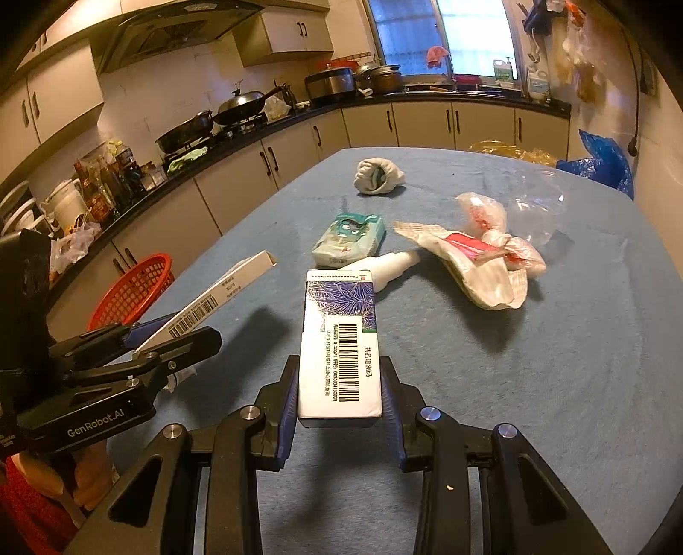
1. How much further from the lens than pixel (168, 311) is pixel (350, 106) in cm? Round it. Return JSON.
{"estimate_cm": 111}
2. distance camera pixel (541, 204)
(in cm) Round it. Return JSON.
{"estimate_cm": 19}
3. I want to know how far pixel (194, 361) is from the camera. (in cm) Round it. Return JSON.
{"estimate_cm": 13}
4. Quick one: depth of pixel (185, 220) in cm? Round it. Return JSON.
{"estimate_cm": 84}
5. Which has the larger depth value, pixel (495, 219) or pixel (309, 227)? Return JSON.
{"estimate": "pixel (309, 227)"}
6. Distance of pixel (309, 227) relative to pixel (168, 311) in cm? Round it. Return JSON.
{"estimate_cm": 20}
